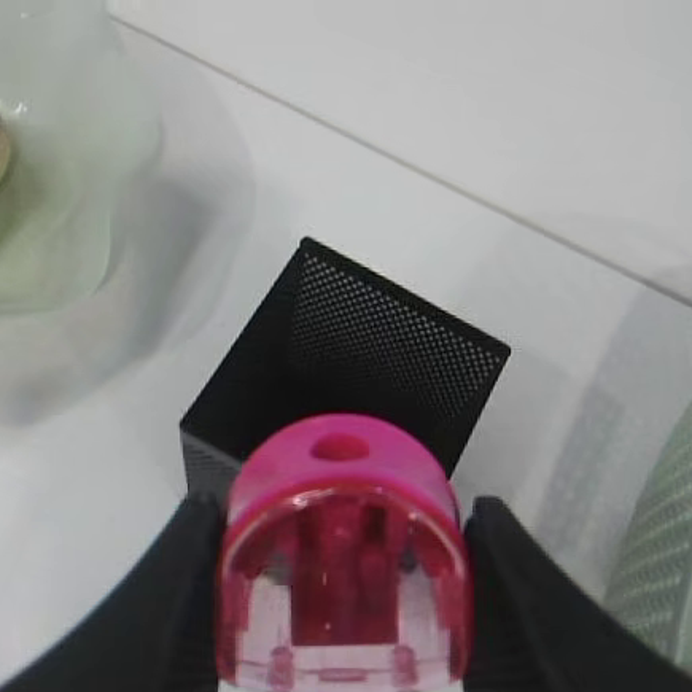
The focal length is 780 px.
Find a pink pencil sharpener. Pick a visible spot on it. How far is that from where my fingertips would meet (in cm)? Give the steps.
Where the fingertips would meet: at (338, 514), depth ≈ 12.1 cm
Pink pencil sharpener: at (346, 579), depth ≈ 10.1 cm
Forward = object depth − fingertip depth = 10.1 − 12.1 = -2.0 cm
Right of the fingertips ≈ 0.1 cm
Down from the fingertips ≈ 0.4 cm
Distance = √(forward² + right² + down²) = √((-2.0)² + 0.1² + 0.4²) = 2.0 cm
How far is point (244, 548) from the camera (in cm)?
10.0
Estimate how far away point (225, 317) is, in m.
0.343
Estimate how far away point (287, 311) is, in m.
0.260
